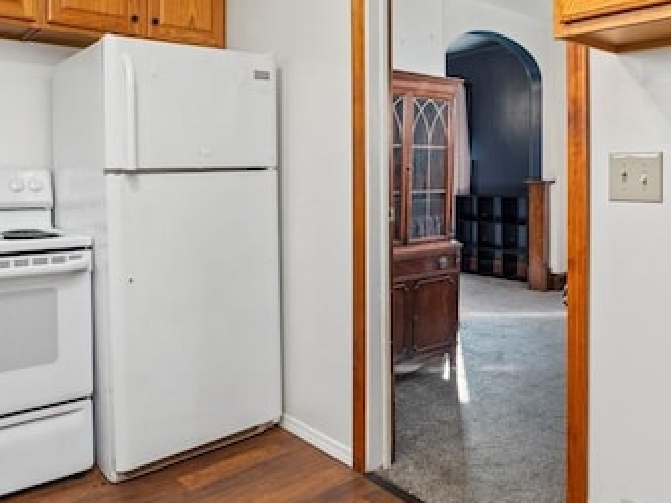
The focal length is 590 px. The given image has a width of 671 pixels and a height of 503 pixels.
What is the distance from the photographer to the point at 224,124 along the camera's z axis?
8.18 feet

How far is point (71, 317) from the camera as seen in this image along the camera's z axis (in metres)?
2.30

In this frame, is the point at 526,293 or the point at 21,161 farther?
the point at 526,293

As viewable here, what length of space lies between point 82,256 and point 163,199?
39 cm

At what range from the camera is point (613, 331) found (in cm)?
175

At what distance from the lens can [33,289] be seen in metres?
2.19

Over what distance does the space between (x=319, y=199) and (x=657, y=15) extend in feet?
5.21

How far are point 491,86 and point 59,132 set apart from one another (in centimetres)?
629

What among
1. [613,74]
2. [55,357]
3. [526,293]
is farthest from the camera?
[526,293]

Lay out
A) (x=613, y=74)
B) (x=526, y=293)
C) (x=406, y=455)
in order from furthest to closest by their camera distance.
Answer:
1. (x=526, y=293)
2. (x=406, y=455)
3. (x=613, y=74)

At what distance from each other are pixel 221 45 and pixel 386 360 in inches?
70.4

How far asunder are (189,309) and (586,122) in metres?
1.65

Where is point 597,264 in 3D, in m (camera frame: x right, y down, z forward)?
(0.72, 0.03, 1.75)

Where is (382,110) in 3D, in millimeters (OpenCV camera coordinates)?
(182, -583, 2411)

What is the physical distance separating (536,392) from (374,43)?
2168 mm

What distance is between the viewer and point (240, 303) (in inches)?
105

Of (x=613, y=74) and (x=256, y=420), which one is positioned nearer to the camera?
(x=613, y=74)

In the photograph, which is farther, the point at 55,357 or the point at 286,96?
the point at 286,96

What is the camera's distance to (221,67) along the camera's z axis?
2.46 meters

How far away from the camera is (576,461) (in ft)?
6.09

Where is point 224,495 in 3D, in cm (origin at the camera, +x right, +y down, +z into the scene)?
(-43, 91, 232)

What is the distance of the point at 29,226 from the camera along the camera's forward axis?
8.60 feet

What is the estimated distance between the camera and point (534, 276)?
659 centimetres
